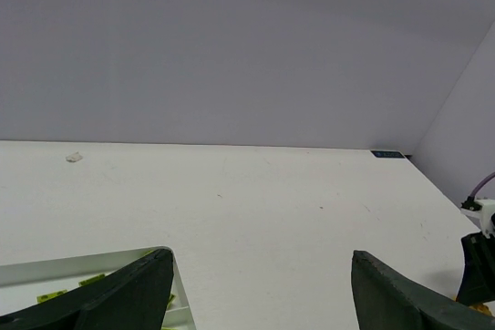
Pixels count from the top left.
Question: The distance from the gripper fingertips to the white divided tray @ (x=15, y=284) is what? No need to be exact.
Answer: approximately 17 in

